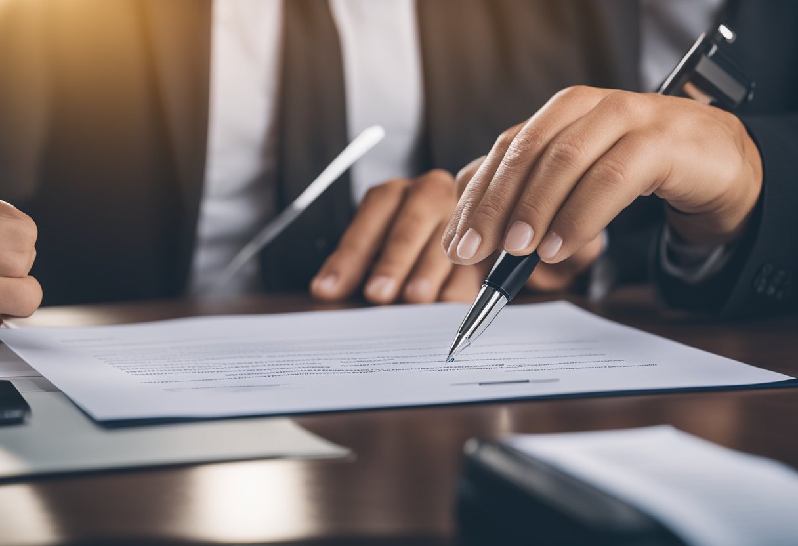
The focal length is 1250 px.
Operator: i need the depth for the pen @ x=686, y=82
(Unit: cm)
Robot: 41.9
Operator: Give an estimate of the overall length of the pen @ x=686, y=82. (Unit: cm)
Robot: 14.5
